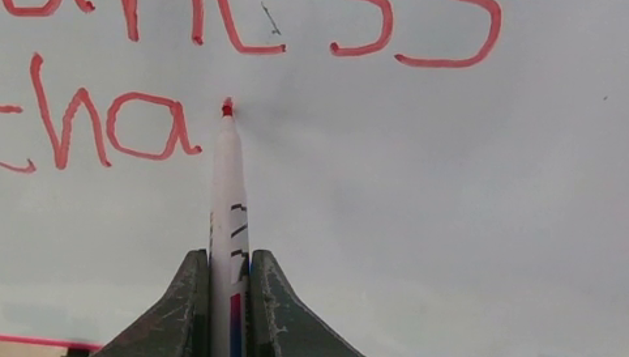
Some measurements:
* **distance from camera to the spot at pixel 343,34:** 0.160 m.
* **farther of the spot at pixel 585,271 and the spot at pixel 539,33:** The spot at pixel 585,271.
* **the spot at pixel 407,103 vs the spot at pixel 30,7 farther:** The spot at pixel 407,103.
* **the spot at pixel 356,182 / the spot at pixel 585,271 distance:** 0.116 m.
* **the spot at pixel 589,55 depth (from camera):** 0.168 m.
* **lens-to-spot at pixel 356,182 distance:** 0.207 m.
